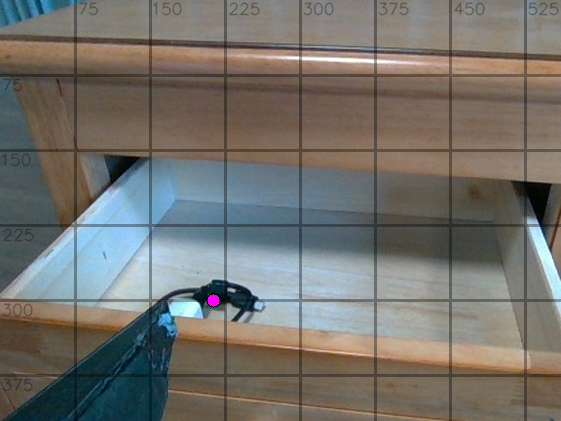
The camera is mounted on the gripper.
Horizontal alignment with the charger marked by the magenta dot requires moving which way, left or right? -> Left.
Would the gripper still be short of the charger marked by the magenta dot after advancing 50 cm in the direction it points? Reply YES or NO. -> NO.
